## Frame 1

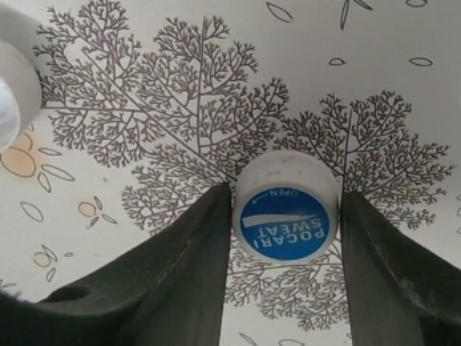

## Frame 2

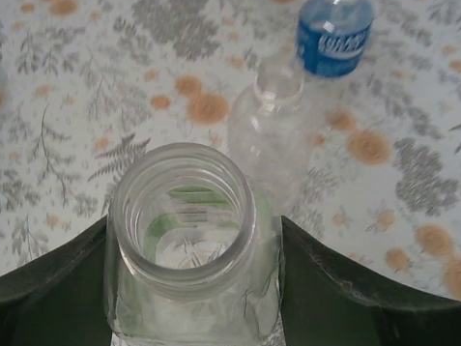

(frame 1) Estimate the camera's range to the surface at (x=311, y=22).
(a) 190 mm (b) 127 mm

b

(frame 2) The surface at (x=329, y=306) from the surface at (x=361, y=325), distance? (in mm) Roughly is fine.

15 mm

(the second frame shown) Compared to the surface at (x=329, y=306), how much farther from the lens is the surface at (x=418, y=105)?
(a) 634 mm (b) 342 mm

b

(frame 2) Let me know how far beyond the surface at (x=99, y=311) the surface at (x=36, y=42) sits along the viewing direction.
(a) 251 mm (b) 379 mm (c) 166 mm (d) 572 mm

b

